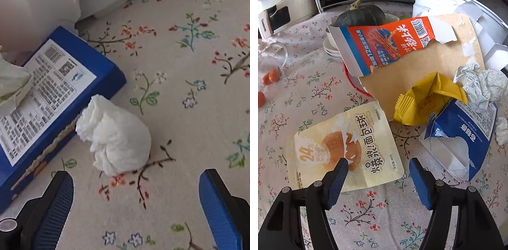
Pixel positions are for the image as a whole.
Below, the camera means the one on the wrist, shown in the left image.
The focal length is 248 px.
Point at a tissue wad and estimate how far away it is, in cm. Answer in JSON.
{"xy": [117, 138], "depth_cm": 13.9}
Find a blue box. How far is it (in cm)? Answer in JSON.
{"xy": [40, 121], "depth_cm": 17.5}
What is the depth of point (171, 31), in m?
0.205
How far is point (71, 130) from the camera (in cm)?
18.2
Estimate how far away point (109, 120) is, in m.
0.140
